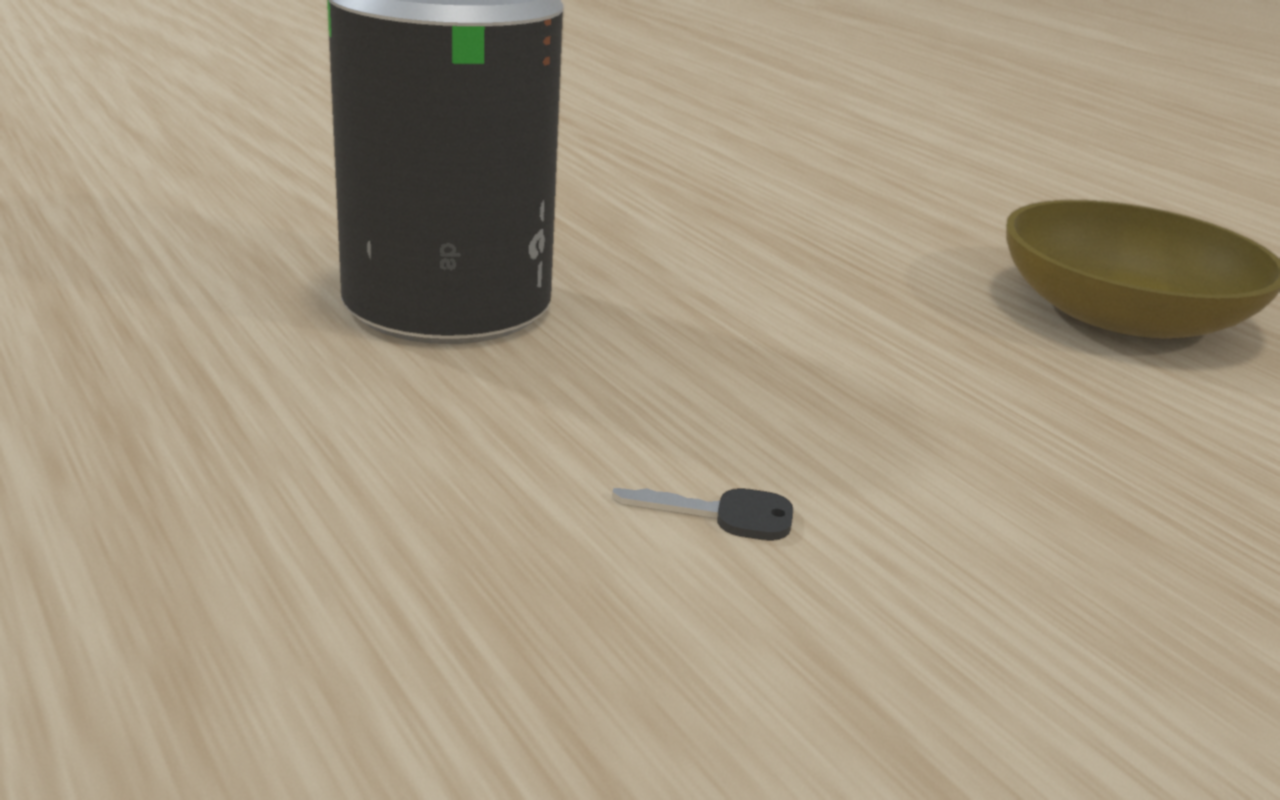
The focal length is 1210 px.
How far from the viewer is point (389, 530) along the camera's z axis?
12.13 inches

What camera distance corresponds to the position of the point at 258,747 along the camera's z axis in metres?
0.24

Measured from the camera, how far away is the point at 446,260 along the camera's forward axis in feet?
1.27

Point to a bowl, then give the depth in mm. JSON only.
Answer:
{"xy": [1140, 261], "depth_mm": 498}

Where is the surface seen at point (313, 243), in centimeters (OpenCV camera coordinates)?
(-12.8, -6.1, 47.5)

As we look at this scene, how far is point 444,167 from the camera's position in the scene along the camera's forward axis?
0.37 meters

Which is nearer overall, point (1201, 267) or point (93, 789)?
point (93, 789)

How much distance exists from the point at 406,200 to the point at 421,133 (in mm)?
22

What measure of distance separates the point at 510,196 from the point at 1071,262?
246mm

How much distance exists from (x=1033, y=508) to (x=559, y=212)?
0.26m

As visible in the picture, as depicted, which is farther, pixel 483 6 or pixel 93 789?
pixel 483 6

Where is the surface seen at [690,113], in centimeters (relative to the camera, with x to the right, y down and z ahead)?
(2.9, -16.3, 68.9)

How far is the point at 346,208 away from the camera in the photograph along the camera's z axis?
393 millimetres

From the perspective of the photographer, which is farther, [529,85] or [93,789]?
[529,85]

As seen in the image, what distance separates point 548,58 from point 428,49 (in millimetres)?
41

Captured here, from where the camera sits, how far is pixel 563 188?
55.6 centimetres

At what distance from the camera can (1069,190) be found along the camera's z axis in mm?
611

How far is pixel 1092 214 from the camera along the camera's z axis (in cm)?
50.3
